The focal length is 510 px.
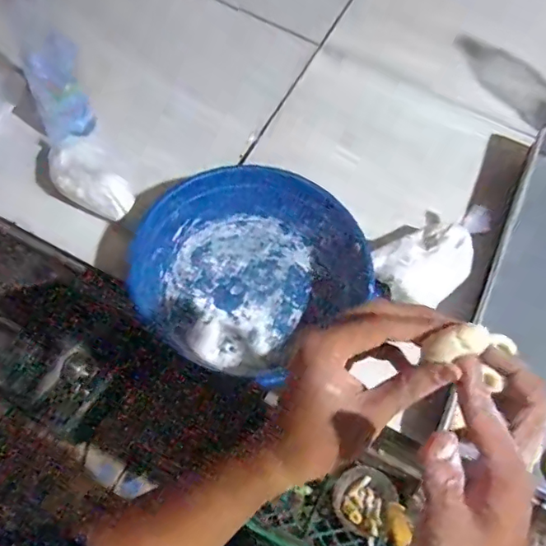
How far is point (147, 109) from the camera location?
701 mm

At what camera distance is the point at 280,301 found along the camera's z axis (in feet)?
2.051

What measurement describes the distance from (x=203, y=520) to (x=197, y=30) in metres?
0.567

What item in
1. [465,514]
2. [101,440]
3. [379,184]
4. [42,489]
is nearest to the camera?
[465,514]

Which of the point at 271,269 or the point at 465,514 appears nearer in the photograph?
the point at 465,514

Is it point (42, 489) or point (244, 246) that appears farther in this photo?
point (244, 246)

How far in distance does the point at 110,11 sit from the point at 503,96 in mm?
579

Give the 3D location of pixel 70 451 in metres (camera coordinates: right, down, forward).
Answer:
(-0.166, 0.147, 0.395)

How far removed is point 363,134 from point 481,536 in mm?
625

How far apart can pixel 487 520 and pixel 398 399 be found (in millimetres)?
81

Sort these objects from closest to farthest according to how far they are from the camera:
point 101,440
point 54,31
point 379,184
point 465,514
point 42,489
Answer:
point 465,514 < point 42,489 < point 101,440 < point 54,31 < point 379,184

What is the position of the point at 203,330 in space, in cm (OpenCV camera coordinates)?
(-8.4, 7.0, 59.8)

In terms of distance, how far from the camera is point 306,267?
65.2 centimetres

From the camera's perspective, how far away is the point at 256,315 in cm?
61.3

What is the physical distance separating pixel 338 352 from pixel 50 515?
254mm

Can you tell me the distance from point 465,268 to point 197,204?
333 millimetres

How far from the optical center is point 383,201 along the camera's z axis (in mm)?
766

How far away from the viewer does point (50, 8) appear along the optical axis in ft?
1.903

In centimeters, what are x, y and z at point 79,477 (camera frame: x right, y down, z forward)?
(-15.9, 16.8, 39.3)

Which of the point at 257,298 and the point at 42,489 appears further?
the point at 257,298

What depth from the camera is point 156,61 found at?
2.193ft

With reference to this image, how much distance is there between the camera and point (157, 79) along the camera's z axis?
68.2 centimetres

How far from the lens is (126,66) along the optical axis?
26.06 inches
